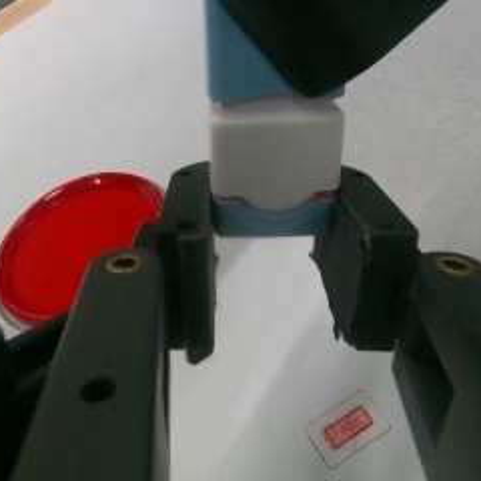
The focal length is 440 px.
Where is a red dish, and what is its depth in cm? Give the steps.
Pixel: (73, 245)
Endpoints: (0, 307), (129, 175)
Apparent span = sqrt((129 - 0)^2 + (307 - 175)^2) = 185 px
Actual span: about 7.5 cm
Depth = focal length * actual span / apparent span = 440 * 7.5 / 185 = 17.8 cm
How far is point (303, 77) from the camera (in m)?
0.066
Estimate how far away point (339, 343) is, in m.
0.144
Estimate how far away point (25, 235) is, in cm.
18.8
